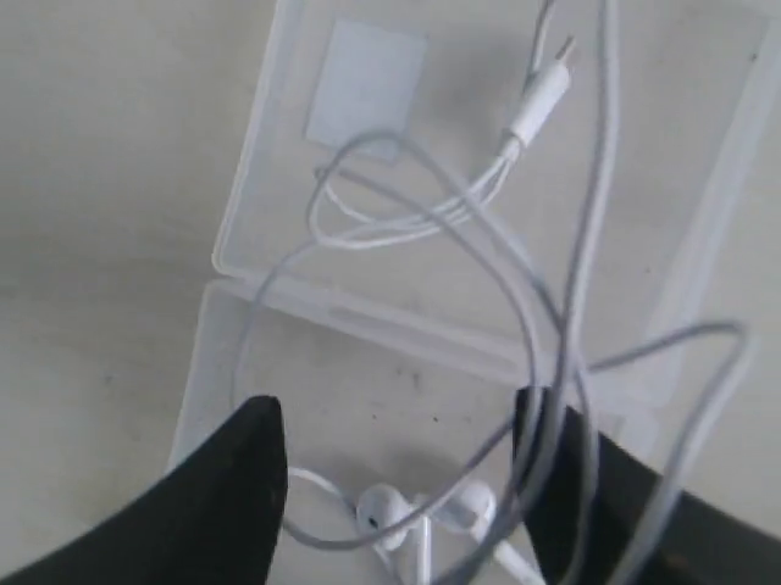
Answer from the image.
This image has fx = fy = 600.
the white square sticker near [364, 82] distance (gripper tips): 87 mm
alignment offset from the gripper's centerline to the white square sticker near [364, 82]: Left 7 mm and up 65 mm
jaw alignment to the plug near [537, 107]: Right 34 mm and up 59 mm
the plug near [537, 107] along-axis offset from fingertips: 47 mm
